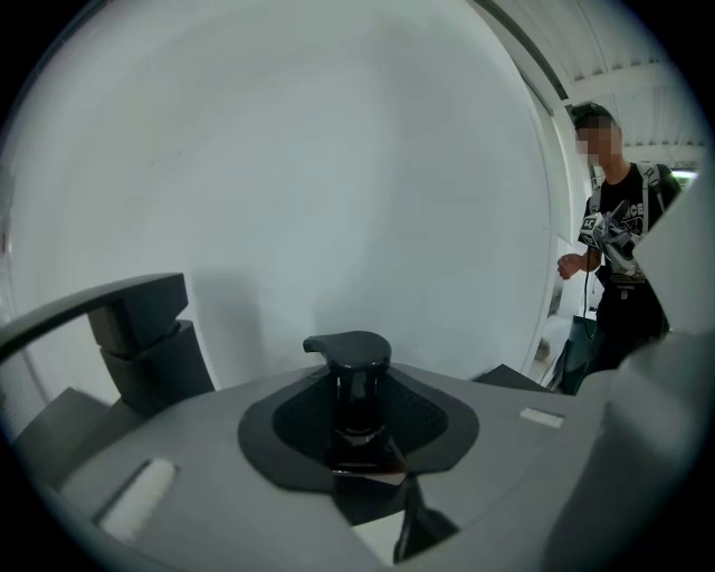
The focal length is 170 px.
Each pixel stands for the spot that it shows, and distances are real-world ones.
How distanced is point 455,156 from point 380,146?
0.306 ft

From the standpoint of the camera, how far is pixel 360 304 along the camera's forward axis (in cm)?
13.6

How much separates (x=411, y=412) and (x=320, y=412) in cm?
4.4

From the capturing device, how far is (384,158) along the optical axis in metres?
0.120

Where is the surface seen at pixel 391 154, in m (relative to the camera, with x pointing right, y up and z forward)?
(0.028, 0.111, 0.122)

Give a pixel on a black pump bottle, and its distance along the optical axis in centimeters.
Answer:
[349, 381], 8.2 centimeters

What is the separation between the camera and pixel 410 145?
12.5 centimetres

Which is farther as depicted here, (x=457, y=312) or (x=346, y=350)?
(x=457, y=312)

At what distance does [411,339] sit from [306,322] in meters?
0.103

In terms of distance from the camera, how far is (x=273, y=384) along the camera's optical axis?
0.063 meters

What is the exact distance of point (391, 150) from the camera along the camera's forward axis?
0.121 metres

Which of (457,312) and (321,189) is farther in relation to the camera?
(457,312)

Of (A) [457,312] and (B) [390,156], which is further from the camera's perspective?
(A) [457,312]

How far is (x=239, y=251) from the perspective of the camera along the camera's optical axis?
0.100 meters

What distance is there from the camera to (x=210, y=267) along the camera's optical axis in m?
0.095

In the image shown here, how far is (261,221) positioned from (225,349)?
0.329ft

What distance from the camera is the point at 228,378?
108 mm

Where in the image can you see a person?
(628, 313)

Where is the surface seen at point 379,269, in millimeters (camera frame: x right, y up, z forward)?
(16, 12, 136)
